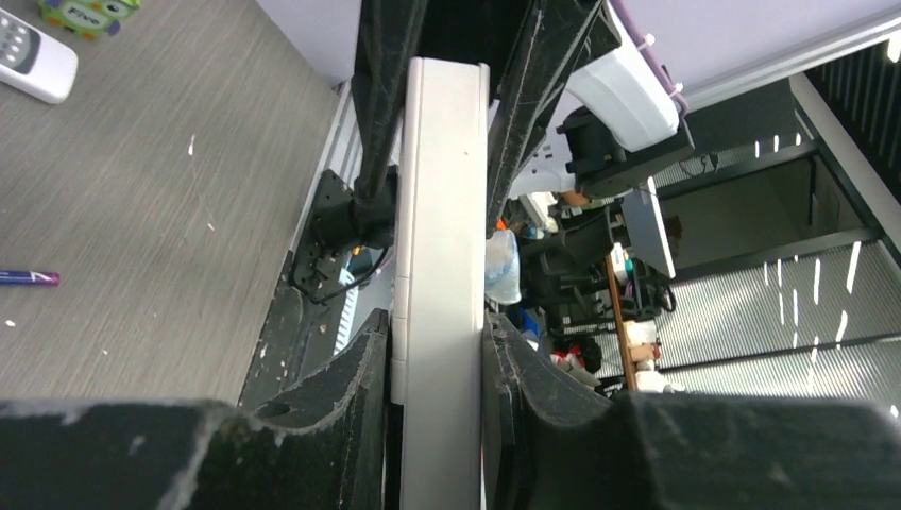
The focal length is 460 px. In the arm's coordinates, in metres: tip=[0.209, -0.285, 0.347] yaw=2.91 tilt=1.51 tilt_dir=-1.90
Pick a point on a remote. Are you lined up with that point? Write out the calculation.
Remote: pixel (38, 63)
Spot straight below the gripper: (3, 433)
Error right in the image ≈ -0.099 m (measured in the arm's xy plane; from this camera angle, the point appears right of the landing spot)
Error up in the image ≈ 0.259 m
Image right, in the arm's axes = (cos(yaw), sin(yaw)) = (cos(2.91), sin(2.91)) = (-0.973, 0.230)
Image up, in the arm's axes = (-sin(yaw), cos(yaw)) = (-0.230, -0.973)
Move = error right × image right + error up × image up = -0.099 × (-0.973, 0.230) + 0.259 × (-0.230, -0.973) = (0.037, -0.275) m
New position = tip + move = (0.209, -0.285) + (0.037, -0.275) = (0.246, -0.560) m
Length of the move = √(0.037² + (-0.275)²) = 0.277 m
Lined up (within 0.02 m)? 0.277 ≥ 0.02, so no
